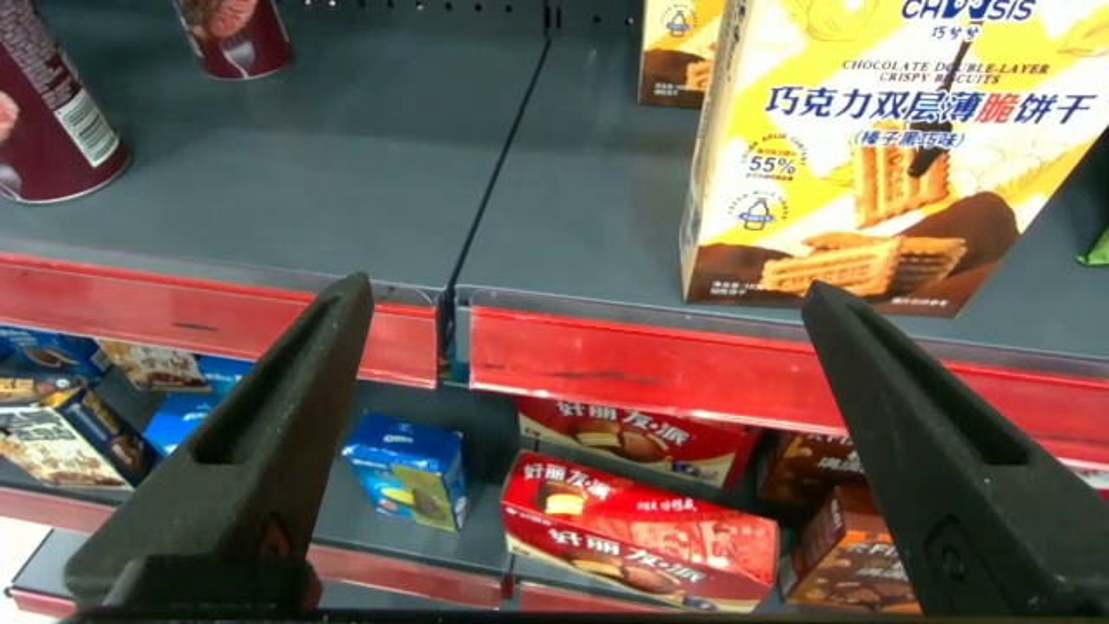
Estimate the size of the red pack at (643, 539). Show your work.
Actual size ≈ 24.1 cm
Edge pixels: (503, 499), (773, 576)
Size in the image = √((773 - 503)² + (576 - 499)²) = 281 px
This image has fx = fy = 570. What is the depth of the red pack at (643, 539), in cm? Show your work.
Depth = focal length × actual size / size in the image = 570 × 24.1 / 281 = 48.9 cm
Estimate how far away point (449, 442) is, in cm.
54.1
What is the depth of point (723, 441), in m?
0.586
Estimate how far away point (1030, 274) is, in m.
0.268
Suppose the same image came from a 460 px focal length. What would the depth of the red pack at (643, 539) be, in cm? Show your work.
Depth = focal length × actual size / size in the image = 460 × 24.1 / 281 = 39.5 cm
